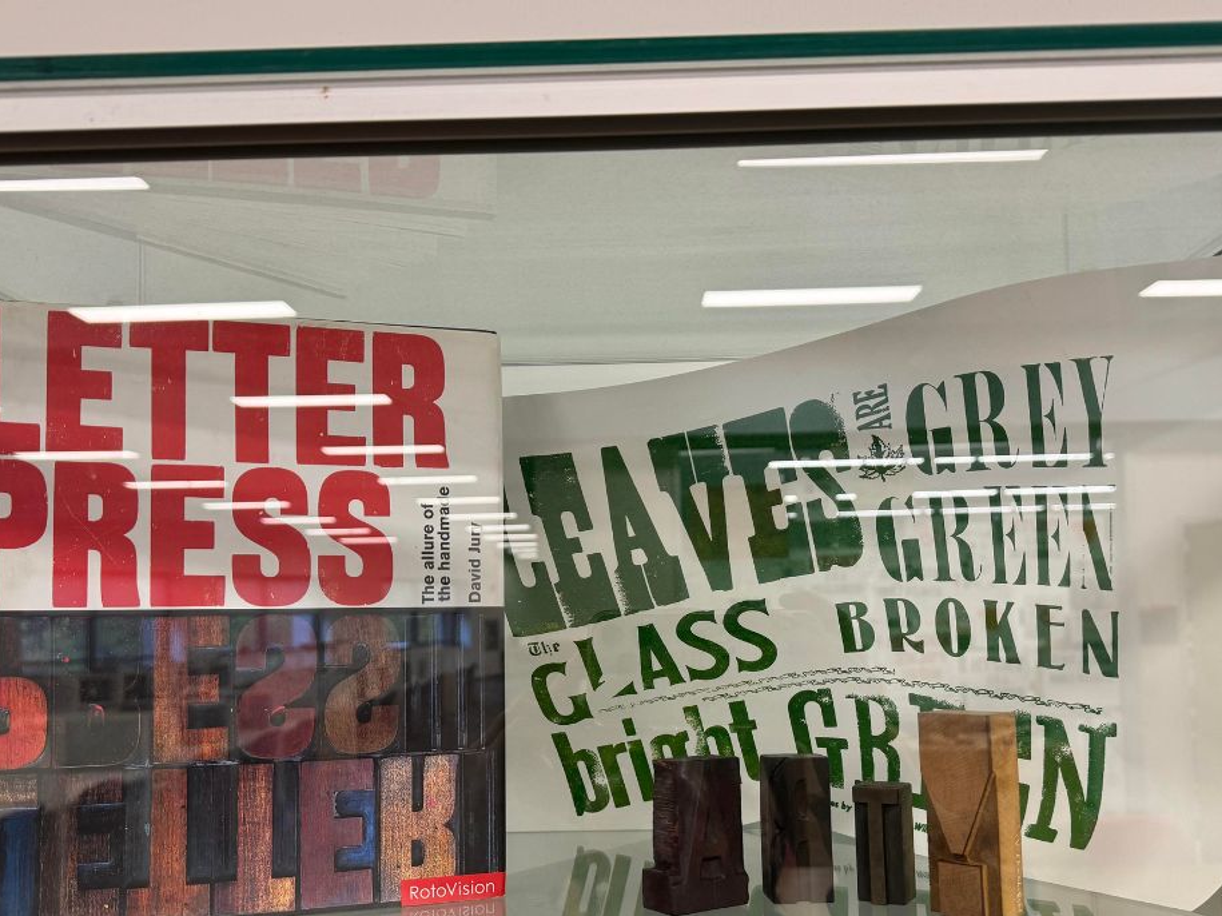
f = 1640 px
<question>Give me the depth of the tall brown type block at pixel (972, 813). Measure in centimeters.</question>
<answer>65.5 cm</answer>
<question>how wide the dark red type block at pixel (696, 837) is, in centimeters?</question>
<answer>3.6 cm</answer>
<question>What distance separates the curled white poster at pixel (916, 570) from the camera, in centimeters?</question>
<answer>66.8 cm</answer>
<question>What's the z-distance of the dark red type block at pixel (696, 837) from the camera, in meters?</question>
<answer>0.664 m</answer>
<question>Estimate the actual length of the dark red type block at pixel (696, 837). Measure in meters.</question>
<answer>0.063 m</answer>
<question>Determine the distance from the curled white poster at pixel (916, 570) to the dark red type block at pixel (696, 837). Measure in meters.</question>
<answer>0.141 m</answer>
